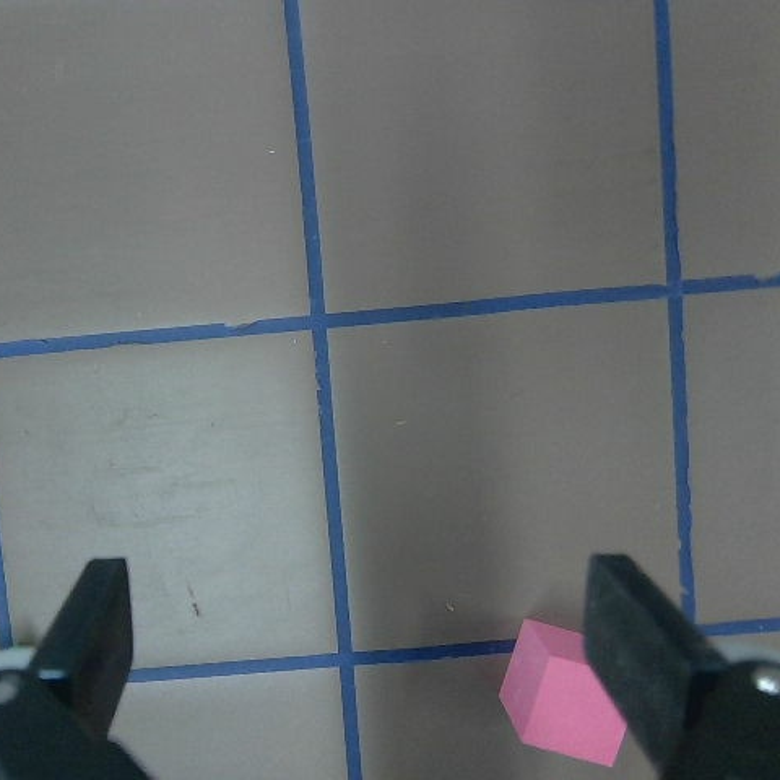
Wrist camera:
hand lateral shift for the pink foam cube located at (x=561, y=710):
Right: 14.4 cm
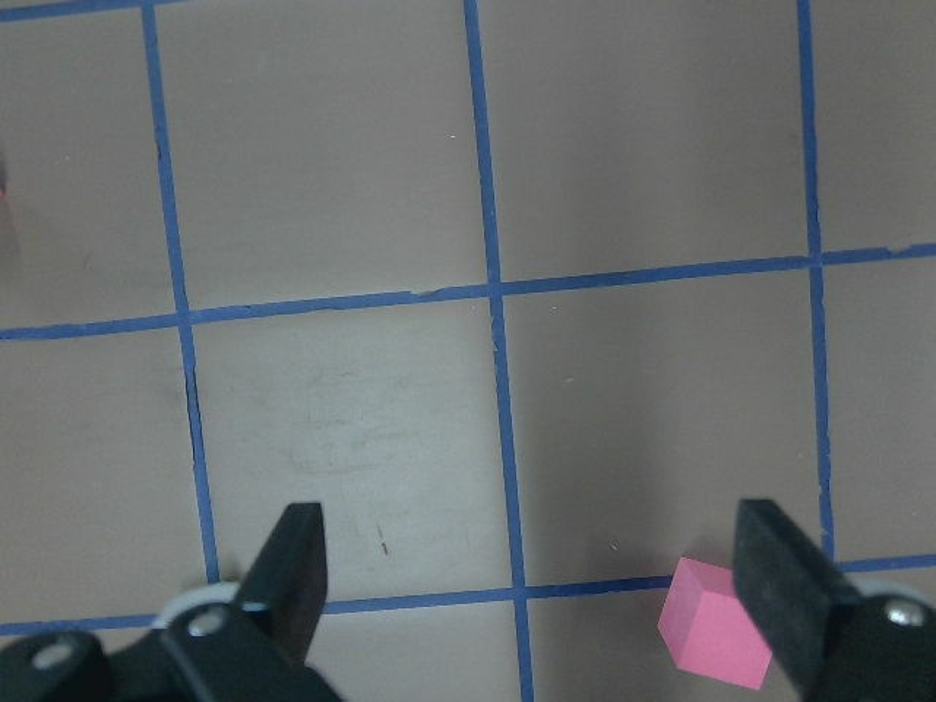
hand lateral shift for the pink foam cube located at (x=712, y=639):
Right: 14.4 cm
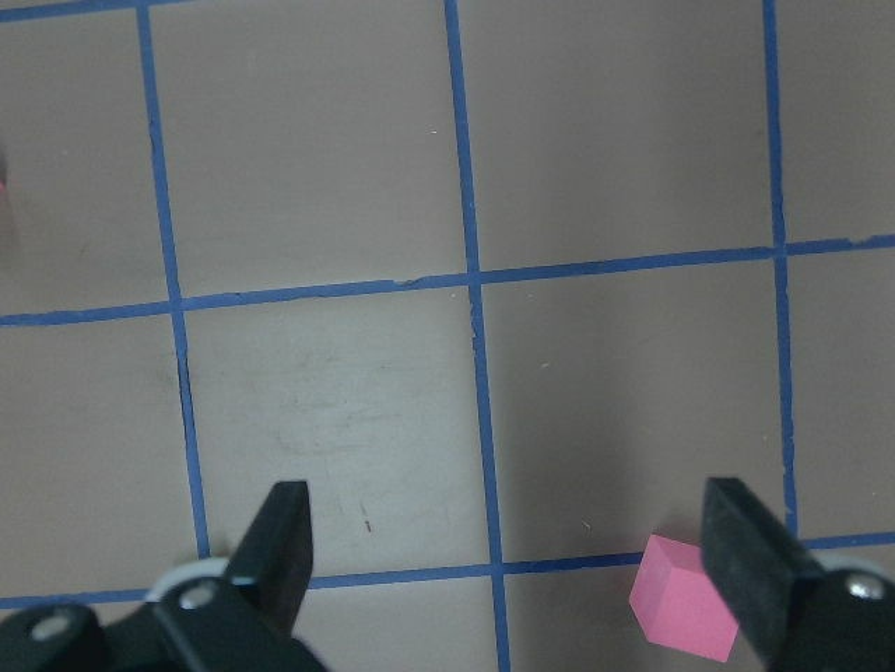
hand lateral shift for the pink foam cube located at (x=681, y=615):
Right: 14.4 cm
